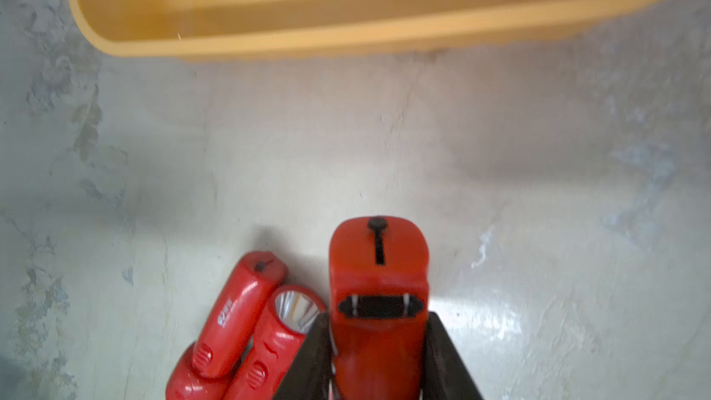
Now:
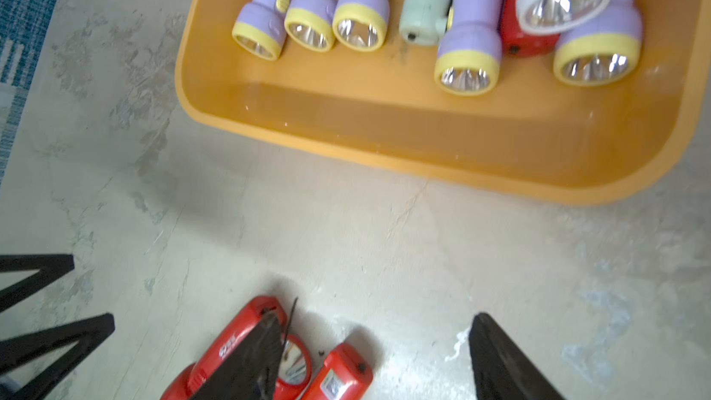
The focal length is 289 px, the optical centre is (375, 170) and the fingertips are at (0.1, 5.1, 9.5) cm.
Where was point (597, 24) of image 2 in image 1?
out of view
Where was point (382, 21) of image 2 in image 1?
out of view
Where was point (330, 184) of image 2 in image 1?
[303, 108]
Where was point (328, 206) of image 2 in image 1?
[307, 135]
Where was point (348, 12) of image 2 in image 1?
out of view
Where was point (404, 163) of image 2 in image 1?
[386, 29]
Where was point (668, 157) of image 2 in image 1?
out of view
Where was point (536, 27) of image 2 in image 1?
out of view
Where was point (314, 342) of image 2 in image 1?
[322, 285]
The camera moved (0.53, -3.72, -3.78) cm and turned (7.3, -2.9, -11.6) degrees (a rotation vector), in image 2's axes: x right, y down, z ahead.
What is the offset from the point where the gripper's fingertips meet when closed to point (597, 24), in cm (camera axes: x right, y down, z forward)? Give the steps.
Match in image 1: out of view, so can't triangulate
Depth by eye ~ 17.8 cm
Right of the camera ~ 13.7 cm
Down from the camera ~ -8.4 cm
From the fingertips = (right, down, depth) - fingertips = (13.7, -8.4, 17.8) - (0.1, 5.1, 9.5) = (13.6, -13.5, 8.3) cm
Would closing now pinch that exact spot? no
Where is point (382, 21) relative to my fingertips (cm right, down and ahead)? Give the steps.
Match in image 1: out of view, so can't triangulate
Depth by eye ~ 23.6 cm
Right of the camera ~ 0.5 cm
Down from the camera ~ -11.3 cm
From the fingertips = (right, down, depth) - fingertips = (0.5, -11.3, 23.6) - (0.1, 5.1, 9.5) = (0.4, -16.4, 14.1) cm
Would closing now pinch that exact spot? no
